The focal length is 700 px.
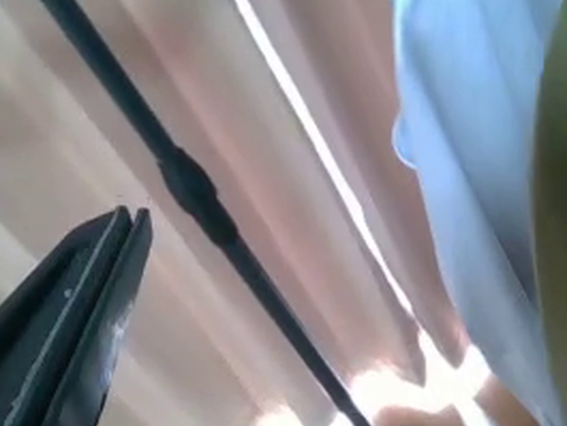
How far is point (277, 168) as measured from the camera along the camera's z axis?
95.7cm

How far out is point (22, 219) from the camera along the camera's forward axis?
945 millimetres

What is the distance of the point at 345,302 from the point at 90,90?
511 millimetres

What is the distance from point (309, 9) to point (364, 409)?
77.2 cm

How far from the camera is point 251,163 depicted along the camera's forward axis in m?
0.952

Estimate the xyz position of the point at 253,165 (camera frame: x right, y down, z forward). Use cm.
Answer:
(-3.7, -6.3, 95.5)

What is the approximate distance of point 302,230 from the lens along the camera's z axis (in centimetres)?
102.2

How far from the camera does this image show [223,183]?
95.8 centimetres

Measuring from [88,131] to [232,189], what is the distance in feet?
0.652

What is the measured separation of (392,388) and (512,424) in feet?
0.750

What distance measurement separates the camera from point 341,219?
1.016 m

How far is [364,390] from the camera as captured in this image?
125.8cm

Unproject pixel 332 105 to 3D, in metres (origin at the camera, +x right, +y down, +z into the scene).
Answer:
(0.066, -0.136, 0.900)

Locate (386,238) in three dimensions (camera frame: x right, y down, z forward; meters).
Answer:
(0.157, 0.039, 1.039)

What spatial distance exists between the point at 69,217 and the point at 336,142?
367 millimetres

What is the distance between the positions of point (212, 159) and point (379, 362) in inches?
20.15

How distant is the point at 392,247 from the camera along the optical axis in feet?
3.451

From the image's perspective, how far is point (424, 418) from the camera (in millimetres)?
1215
